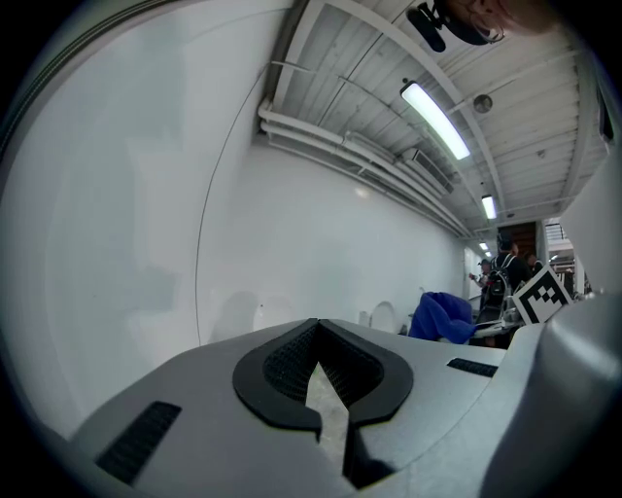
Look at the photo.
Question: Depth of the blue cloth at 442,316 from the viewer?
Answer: 13.9 centimetres

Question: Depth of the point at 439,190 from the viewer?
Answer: 198.3 centimetres

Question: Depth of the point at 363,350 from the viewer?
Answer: 6.5 centimetres

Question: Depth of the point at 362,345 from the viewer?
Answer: 6.9 centimetres

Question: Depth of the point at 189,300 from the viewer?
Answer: 60.9 centimetres

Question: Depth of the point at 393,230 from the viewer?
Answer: 226.2 centimetres

